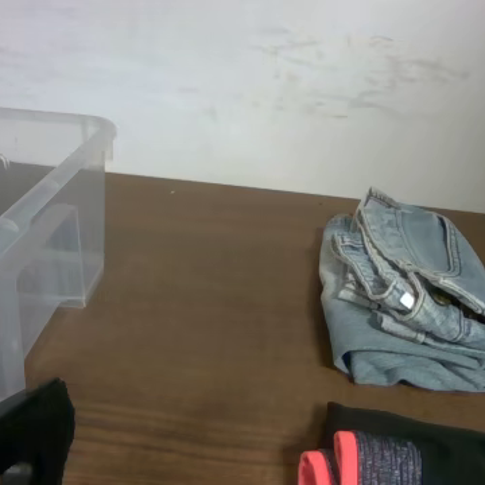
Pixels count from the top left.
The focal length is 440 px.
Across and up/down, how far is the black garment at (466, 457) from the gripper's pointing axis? 10.6 centimetres right; 14.4 centimetres down
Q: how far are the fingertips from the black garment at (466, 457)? 20.6 centimetres
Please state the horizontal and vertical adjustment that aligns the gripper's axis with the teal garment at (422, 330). 11.4 centimetres right; 14.1 centimetres down
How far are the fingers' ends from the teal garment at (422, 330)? 28.4 centimetres
